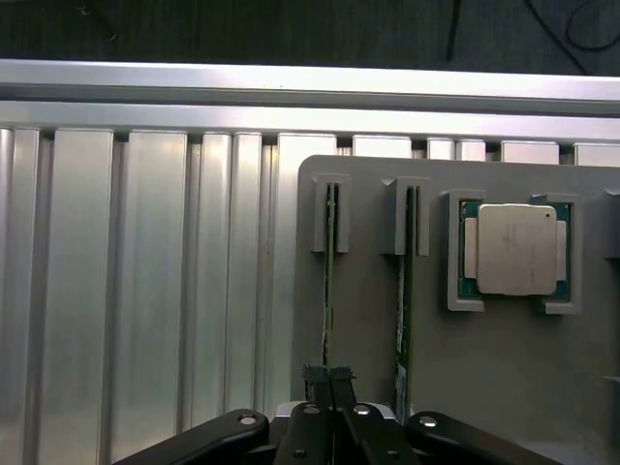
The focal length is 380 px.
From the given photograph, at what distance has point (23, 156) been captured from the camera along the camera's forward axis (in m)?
0.201

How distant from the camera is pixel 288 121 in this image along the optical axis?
20.4 cm

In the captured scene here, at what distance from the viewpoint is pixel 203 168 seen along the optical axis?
0.665ft

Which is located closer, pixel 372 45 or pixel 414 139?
pixel 414 139

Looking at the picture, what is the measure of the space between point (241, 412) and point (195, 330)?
11.2 cm

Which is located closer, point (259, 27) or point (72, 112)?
point (72, 112)

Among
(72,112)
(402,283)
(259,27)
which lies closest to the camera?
(402,283)

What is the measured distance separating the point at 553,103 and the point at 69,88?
26.3cm

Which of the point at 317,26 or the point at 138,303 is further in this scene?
the point at 317,26

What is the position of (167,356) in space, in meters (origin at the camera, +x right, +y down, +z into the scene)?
(-0.074, 0.062, 0.198)

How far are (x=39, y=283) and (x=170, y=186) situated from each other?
86 millimetres

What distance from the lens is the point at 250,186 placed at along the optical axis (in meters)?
0.202

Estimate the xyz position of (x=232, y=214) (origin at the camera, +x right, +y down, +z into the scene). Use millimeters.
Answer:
(-41, -12, 201)

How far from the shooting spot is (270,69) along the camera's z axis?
0.673 feet

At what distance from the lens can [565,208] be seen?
0.602 ft

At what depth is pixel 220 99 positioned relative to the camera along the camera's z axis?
207 millimetres

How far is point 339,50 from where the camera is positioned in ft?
3.516

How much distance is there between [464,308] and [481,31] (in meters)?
1.184

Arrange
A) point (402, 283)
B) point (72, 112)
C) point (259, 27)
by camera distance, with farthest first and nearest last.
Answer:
point (259, 27), point (72, 112), point (402, 283)

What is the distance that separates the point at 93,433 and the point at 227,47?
108.2 cm

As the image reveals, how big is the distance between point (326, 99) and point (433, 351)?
0.143 metres

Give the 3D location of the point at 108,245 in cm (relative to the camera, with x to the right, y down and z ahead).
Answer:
(-10.6, 0.5, 20.0)

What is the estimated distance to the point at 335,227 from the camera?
0.569 feet
